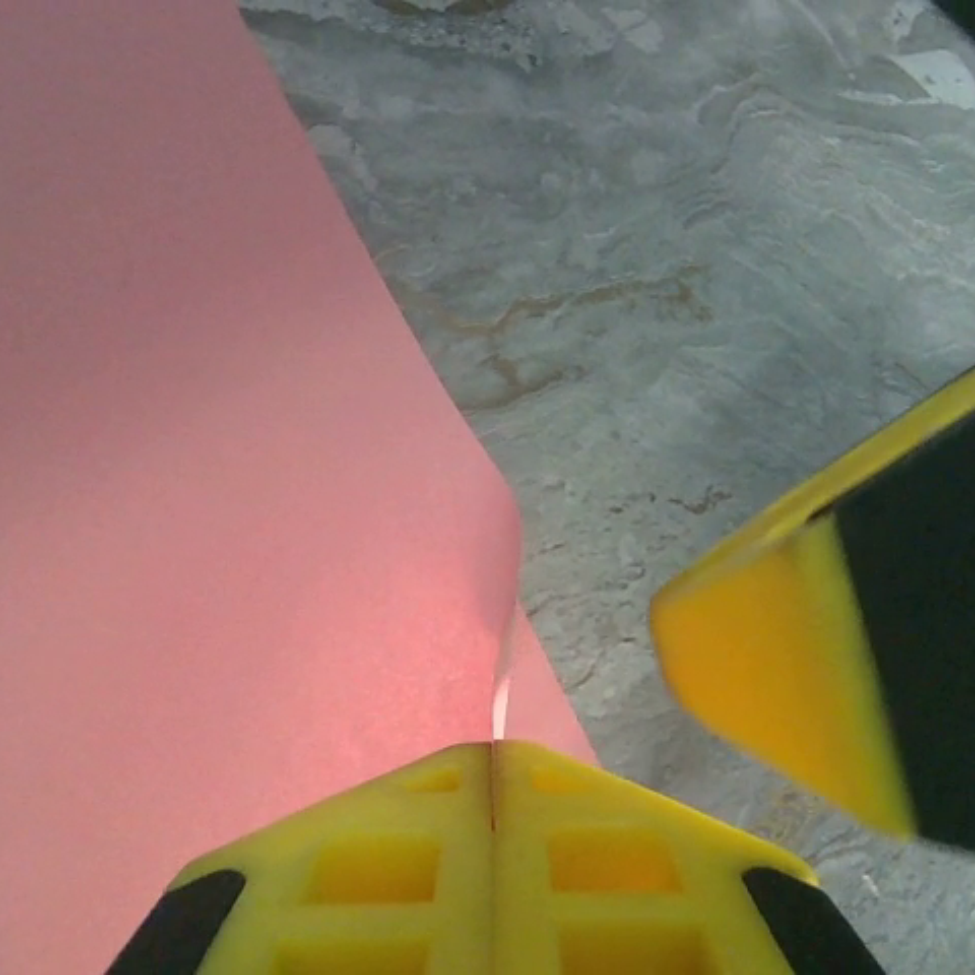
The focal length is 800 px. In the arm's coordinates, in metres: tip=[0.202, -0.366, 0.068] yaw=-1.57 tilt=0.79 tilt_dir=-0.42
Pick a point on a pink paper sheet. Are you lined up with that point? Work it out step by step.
Pink paper sheet: at (167, 523)
Spot straight below the gripper: (376, 759)
Gap right in the picture ≈ -0.038 m
Gap up in the picture ≈ 0.039 m
Picture right, in the arm's axes = (cos(yaw), sin(yaw)) = (cos(-1.57), sin(-1.57)) = (0.001, -1.000)
Picture up, in the arm's axes = (-sin(yaw), cos(yaw)) = (1.000, 0.001)
Move = gap right · picture right + gap up · picture up = -0.038 · (0.001, -1.000) + 0.039 · (1.000, 0.001) = (0.039, 0.038) m
New position = tip + move = (0.202, -0.366) + (0.039, 0.038) = (0.241, -0.328) m
Distance to move = √(0.039² + 0.038²) = 0.054 m
Lined up (within 0.02 m)? 0.054 ≥ 0.02, so no
